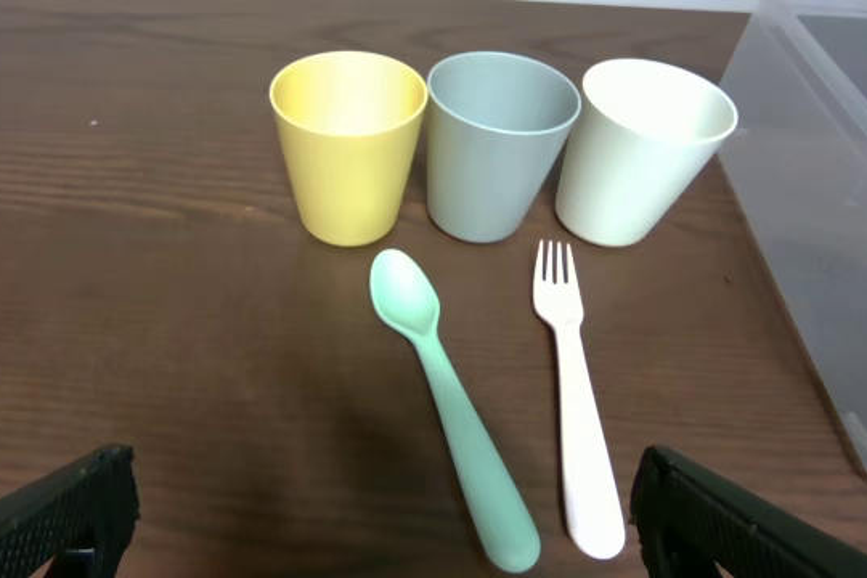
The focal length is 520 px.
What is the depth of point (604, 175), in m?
0.27
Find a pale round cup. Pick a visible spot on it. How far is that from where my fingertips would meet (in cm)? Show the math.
Where the fingertips would meet: pixel (371, 474), depth ≈ 9.5 cm
Pale round cup: pixel (636, 111), depth ≈ 29.6 cm
Forward = object depth − fingertip depth = 29.6 − 9.5 = 20.1 cm
Right of the fingertips ≈ 14.9 cm
Down from the fingertips ≈ -13.6 cm
Distance = √(forward² + right² + down²) = √(20.1² + 14.9² + (-13.6)²) = 28.5 cm
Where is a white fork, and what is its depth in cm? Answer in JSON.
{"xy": [593, 512], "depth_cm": 20.2}
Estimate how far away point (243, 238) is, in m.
0.30
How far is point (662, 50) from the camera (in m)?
0.48
